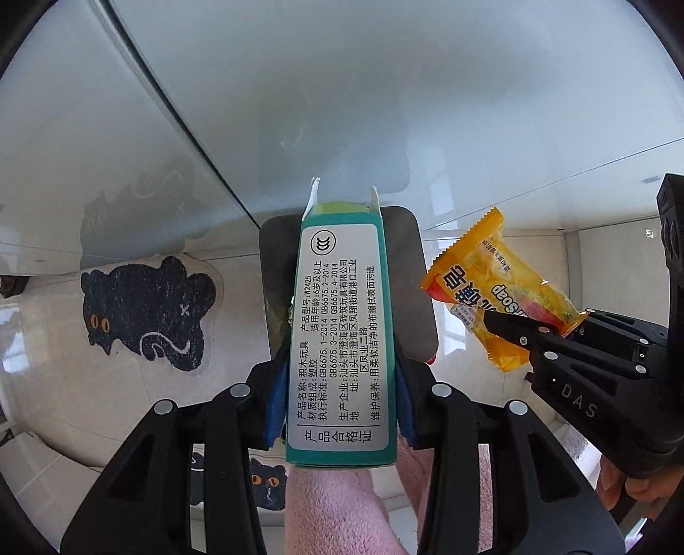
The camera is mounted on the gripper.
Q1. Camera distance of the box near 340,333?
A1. Around 3.8 inches

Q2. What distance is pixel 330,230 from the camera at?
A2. Around 4.9 inches

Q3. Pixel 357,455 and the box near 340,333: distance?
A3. Around 1.8 inches

